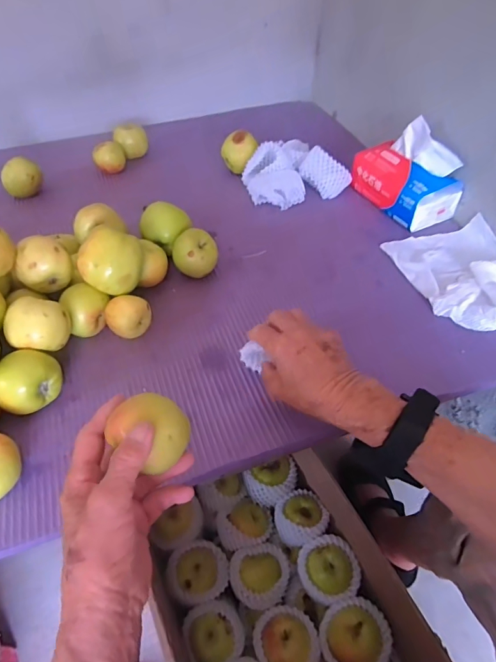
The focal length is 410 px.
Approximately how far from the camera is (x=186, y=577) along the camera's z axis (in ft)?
1.815

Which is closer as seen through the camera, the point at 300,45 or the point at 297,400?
the point at 297,400

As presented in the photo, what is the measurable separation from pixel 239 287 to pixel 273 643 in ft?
1.509

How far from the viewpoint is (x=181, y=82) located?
0.825 metres

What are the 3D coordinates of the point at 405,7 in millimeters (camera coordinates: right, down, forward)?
(236, -483, 634)

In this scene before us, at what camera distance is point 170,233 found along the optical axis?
565 mm

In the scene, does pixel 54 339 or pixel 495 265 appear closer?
pixel 54 339

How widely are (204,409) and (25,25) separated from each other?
0.720 m

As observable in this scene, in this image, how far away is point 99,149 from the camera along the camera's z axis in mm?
737

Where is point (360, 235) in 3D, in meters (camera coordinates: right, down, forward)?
(0.171, -0.145, 0.637)

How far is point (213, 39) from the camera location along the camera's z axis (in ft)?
2.624

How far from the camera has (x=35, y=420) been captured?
0.431 metres

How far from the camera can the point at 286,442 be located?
15.71 inches

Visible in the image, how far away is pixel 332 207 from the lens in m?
0.684

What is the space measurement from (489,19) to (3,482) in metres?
0.745

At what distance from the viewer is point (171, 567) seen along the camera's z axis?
22.02 inches

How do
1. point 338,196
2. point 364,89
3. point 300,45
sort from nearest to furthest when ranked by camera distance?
point 338,196 < point 364,89 < point 300,45

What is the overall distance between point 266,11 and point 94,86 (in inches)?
14.10

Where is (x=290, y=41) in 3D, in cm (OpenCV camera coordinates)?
(8.6, -58.4, 85.0)

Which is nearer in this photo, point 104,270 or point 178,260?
point 104,270

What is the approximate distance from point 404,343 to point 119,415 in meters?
0.365

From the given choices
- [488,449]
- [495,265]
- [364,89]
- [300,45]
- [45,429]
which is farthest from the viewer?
[300,45]

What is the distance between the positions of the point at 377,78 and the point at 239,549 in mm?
808
